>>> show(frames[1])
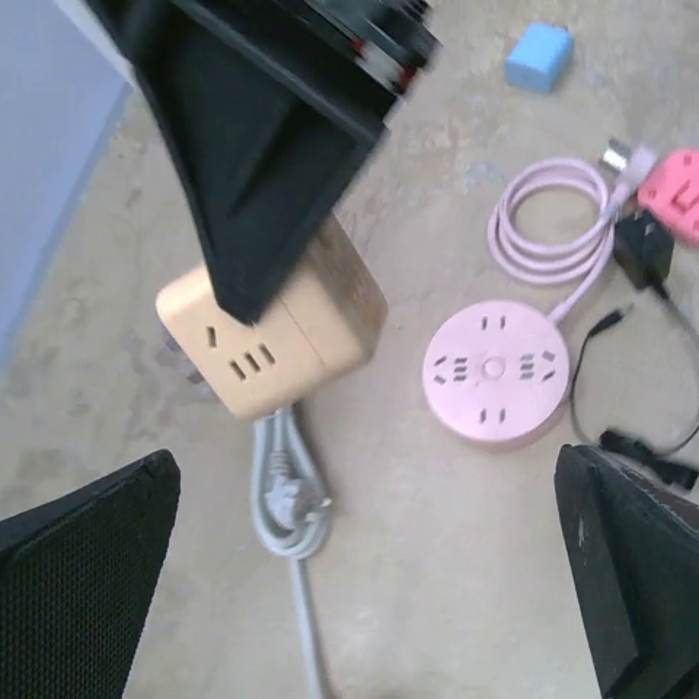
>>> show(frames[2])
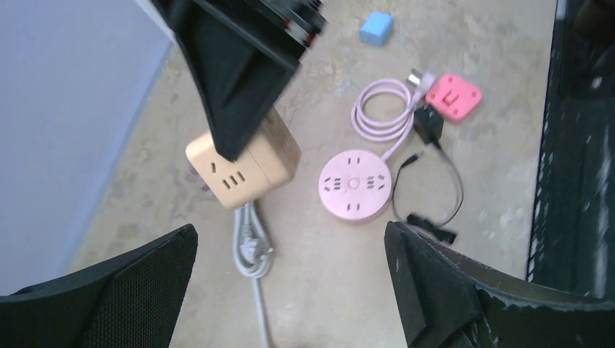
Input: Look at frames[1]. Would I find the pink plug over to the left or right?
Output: Right
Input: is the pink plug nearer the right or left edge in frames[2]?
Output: Right
